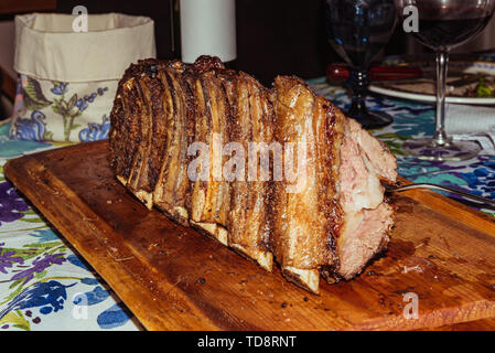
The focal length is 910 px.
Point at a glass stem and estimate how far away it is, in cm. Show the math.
Pixel: (441, 98)
Edge pixels: (440, 145), (442, 51)
Span in the image = √((442 - 440)² + (145 - 51)²) = 94 px
Actual span ≈ 9.0 cm
Distance from the camera = focal length × actual span / span in the image = 910 × 9.0 / 94 = 87.1 cm
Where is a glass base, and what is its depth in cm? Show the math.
Pixel: (441, 150)
Edge pixels: (402, 148), (479, 151)
Span in the image = √((479 - 402)² + (151 - 148)²) = 77 px
Actual span ≈ 7.4 cm
Distance from the camera = focal length × actual span / span in the image = 910 × 7.4 / 77 = 87.5 cm
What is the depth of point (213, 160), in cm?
70.7
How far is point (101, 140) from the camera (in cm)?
92.5
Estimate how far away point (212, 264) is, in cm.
69.4
